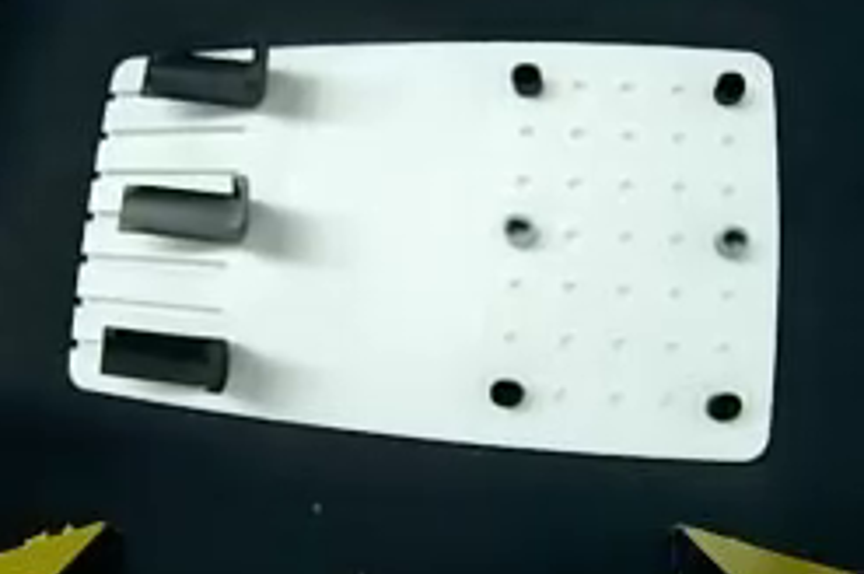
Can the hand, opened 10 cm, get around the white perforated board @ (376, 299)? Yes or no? no
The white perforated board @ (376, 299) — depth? approximately 28.8 cm
